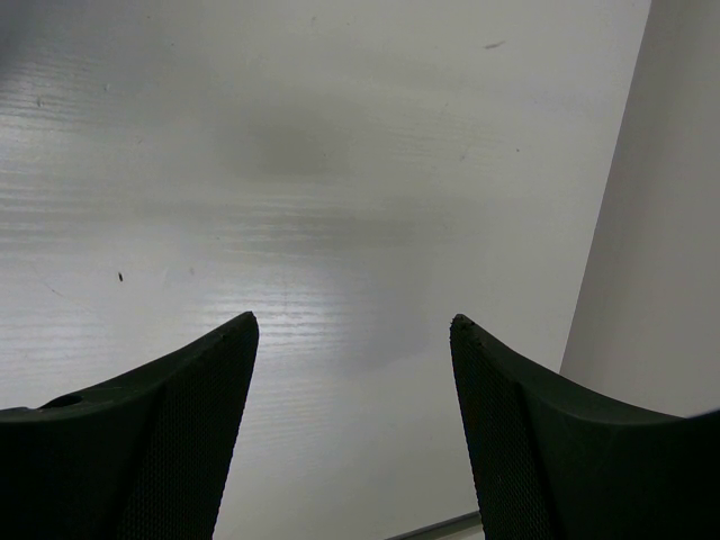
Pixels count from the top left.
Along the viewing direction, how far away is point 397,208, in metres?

Maybe 0.231 m.

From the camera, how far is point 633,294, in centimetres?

That's 31.2 cm.

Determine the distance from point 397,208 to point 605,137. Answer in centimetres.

They're about 15.3 cm apart.

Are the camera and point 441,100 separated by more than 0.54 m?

Nope.

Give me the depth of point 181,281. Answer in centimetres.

It's roughly 19.6 cm from the lens.

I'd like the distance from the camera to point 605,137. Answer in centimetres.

I'd estimate 27.8 cm.

